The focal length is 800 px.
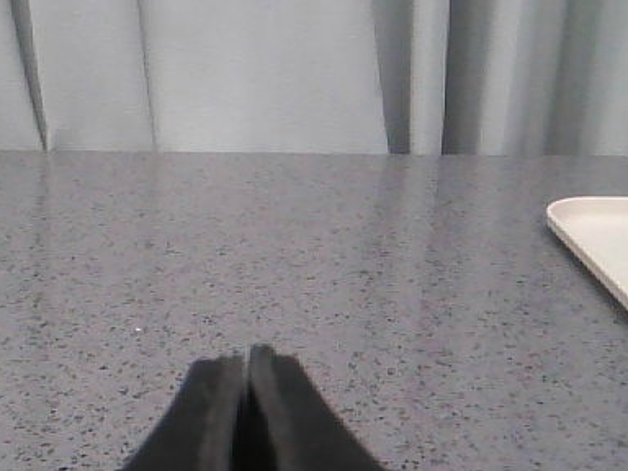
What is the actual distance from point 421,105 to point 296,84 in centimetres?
10.3

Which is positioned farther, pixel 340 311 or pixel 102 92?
pixel 102 92

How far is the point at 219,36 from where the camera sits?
62.3 cm

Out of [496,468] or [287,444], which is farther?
[496,468]

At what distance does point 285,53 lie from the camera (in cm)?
62.7

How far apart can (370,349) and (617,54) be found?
420mm

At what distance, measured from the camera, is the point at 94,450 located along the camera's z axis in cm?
27.1

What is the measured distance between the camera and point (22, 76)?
24.16 inches

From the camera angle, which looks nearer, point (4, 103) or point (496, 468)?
point (496, 468)

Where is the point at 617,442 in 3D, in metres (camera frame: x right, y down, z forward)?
(0.104, 0.071, 0.290)

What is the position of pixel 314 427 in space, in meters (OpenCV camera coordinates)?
(0.000, 0.022, 0.094)

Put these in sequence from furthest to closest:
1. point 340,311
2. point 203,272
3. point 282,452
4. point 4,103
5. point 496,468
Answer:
point 4,103 → point 203,272 → point 340,311 → point 496,468 → point 282,452

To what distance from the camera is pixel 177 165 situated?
0.61m

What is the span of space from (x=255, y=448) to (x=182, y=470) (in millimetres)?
20

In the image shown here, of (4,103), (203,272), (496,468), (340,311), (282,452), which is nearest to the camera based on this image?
(282,452)

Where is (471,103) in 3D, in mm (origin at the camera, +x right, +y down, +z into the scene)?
(130, -109, 677)

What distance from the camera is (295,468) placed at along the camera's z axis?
8.4 centimetres

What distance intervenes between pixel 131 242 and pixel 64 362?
0.14m

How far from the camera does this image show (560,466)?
275mm

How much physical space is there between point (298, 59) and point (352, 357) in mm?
346

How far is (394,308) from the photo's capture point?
0.39 meters

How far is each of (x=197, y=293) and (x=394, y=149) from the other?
322mm

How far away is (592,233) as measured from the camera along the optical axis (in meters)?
0.49
